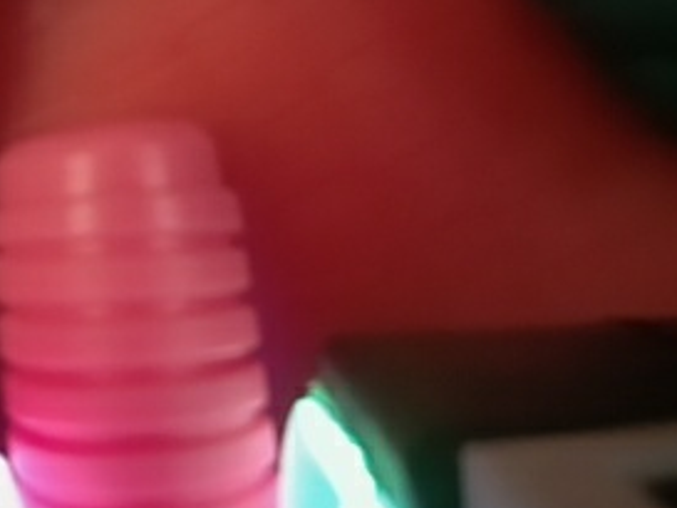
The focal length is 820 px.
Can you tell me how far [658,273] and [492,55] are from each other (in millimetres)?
24

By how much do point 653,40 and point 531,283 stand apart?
0.85 inches

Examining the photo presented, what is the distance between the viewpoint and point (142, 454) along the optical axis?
0.190ft

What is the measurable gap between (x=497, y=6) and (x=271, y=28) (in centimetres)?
1.8

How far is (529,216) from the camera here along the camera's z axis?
0.07m

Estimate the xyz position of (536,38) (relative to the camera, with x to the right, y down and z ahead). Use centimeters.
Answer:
(1.6, -1.7, 6.9)

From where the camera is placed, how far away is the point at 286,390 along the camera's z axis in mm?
70

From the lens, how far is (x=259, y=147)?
0.214 feet

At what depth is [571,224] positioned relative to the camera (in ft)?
0.24

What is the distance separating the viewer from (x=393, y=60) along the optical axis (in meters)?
0.07

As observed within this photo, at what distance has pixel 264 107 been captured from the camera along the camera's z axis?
6.5 centimetres

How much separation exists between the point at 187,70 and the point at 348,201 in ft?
0.06

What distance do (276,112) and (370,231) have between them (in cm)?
1.2

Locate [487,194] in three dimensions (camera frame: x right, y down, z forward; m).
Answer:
(0.012, -0.005, 0.071)

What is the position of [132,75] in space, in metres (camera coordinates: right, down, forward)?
(-0.016, -0.014, 0.062)

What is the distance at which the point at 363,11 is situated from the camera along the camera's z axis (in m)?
0.07

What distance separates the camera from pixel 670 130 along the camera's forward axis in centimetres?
6.9
